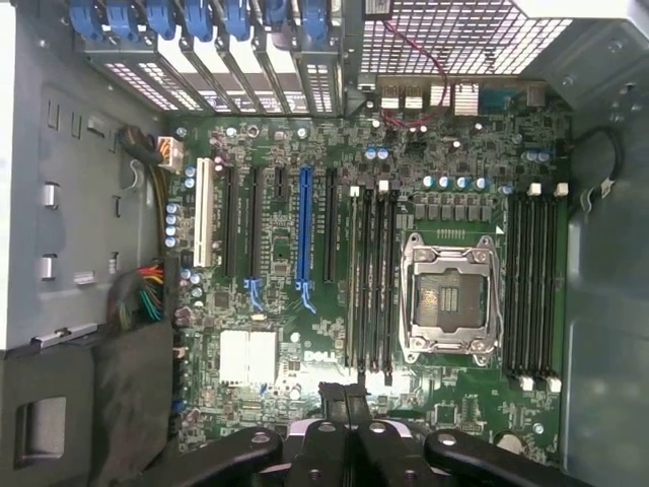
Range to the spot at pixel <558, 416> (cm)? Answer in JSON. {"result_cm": 31.2}
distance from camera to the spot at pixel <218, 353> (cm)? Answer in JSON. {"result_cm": 32.7}
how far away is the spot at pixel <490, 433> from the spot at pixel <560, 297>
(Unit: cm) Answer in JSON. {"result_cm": 12.1}
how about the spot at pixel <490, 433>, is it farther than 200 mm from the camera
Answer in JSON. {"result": true}
